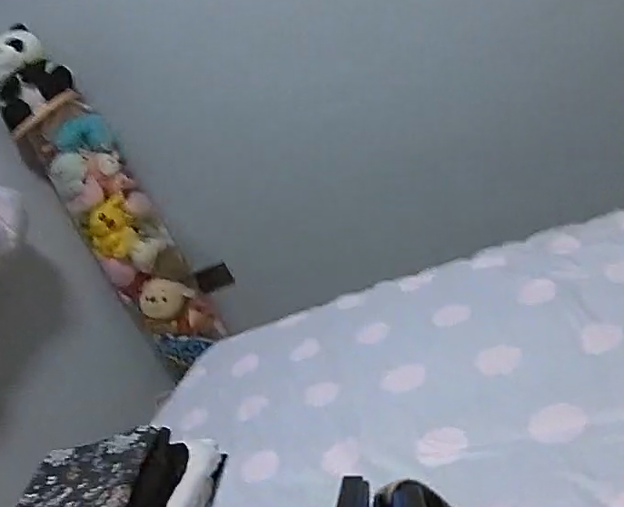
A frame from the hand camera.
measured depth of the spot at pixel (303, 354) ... 1.26 metres
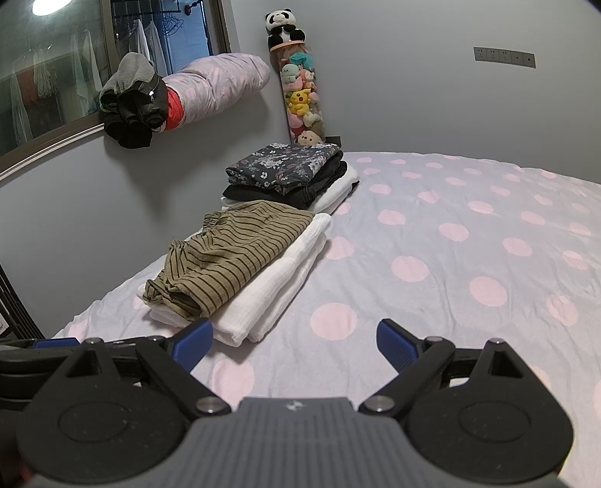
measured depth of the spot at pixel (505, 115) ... 1.34 metres
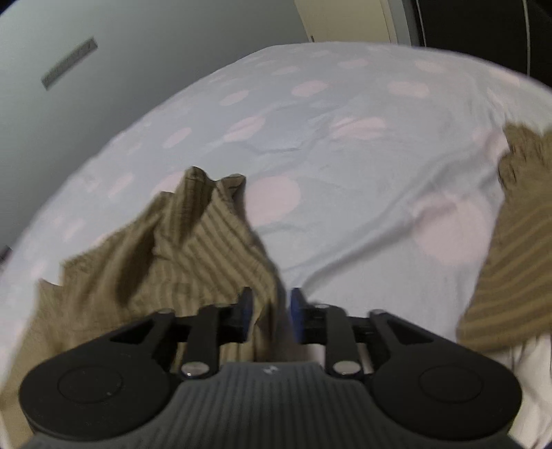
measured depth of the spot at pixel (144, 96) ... 1.34 metres
